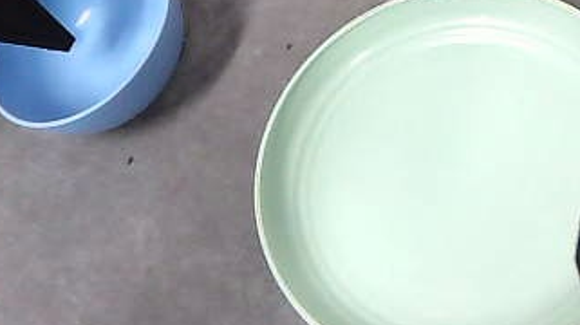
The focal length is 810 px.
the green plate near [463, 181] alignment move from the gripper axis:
right by 91 millimeters; down by 138 millimeters
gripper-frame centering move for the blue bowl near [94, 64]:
left by 124 millimeters; down by 140 millimeters
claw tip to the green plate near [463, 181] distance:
298 millimeters
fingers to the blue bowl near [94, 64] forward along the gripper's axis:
406 millimeters
